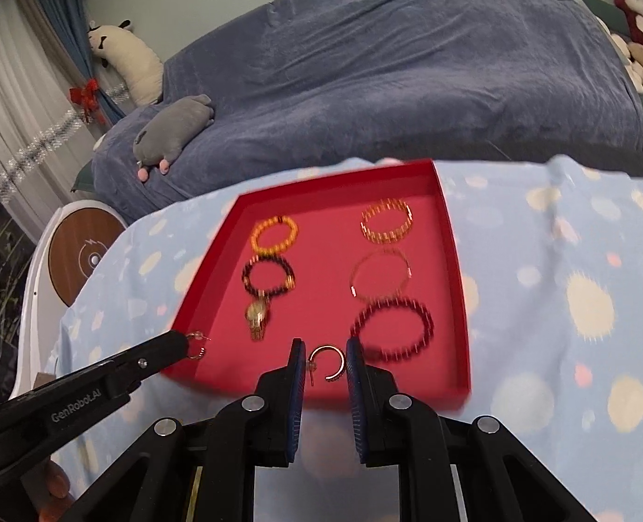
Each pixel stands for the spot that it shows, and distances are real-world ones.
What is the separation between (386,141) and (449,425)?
2.640 feet

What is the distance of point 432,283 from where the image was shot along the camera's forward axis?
0.768 feet

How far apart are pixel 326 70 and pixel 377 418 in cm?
120.5

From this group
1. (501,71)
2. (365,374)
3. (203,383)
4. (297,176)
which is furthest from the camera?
(501,71)

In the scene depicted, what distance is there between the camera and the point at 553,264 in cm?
19.3

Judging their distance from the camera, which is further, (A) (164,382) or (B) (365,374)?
(A) (164,382)

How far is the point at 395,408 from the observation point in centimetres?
7.2

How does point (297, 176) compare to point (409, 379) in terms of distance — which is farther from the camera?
point (297, 176)

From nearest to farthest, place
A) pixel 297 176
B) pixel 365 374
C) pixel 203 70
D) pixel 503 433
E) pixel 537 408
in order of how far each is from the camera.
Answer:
1. pixel 503 433
2. pixel 365 374
3. pixel 537 408
4. pixel 297 176
5. pixel 203 70

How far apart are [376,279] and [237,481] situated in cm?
22.3

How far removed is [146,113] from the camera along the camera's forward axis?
1153mm

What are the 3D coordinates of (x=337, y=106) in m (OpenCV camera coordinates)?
(0.046, -0.466, 0.782)

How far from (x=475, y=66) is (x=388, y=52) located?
0.331 m

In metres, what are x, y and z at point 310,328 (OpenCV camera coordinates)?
(-0.009, 0.058, 0.245)

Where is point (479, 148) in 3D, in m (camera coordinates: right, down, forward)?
(0.231, -0.170, 0.358)

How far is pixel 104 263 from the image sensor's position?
0.524 m

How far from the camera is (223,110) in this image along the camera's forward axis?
3.909ft

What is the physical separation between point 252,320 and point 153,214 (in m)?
0.492

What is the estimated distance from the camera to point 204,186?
94.6 cm

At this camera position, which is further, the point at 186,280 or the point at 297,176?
the point at 297,176

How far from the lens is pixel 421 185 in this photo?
0.301m

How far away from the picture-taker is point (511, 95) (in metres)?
0.603

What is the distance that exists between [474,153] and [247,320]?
370mm
